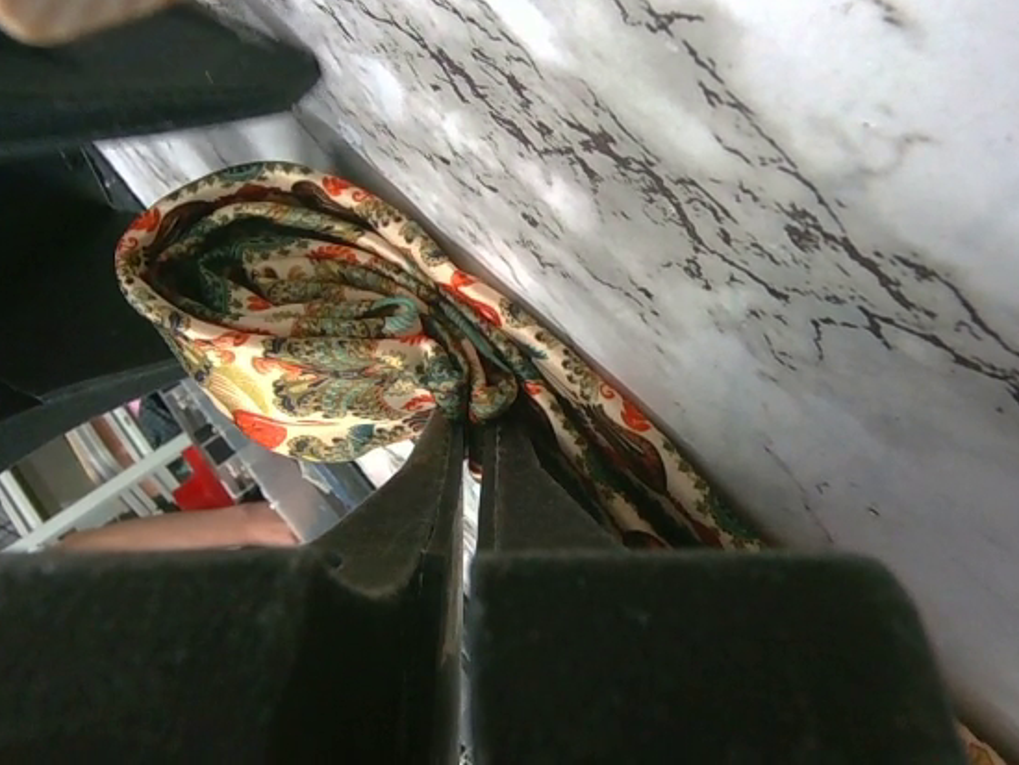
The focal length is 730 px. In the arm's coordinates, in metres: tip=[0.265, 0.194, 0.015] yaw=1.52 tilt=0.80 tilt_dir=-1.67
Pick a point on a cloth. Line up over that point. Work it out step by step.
Cloth: at (327, 321)
Where the gripper would land: (507, 402)
Error right in the image ≈ -0.024 m
Error up in the image ≈ 0.024 m
Image right, in the arm's axes = (cos(yaw), sin(yaw)) = (cos(1.52), sin(1.52)) = (0.051, 0.999)
Image up, in the arm's axes = (-sin(yaw), cos(yaw)) = (-0.999, 0.051)
Move = error right × image right + error up × image up = -0.024 × (0.051, 0.999) + 0.024 × (-0.999, 0.051) = (-0.025, -0.023) m
New position = tip + move = (0.265, 0.194) + (-0.025, -0.023) = (0.240, 0.171) m
Distance to move = √((-0.025)² + (-0.023)²) = 0.034 m
Lined up already (within 0.02 m)? 0.034 ≥ 0.02, so no
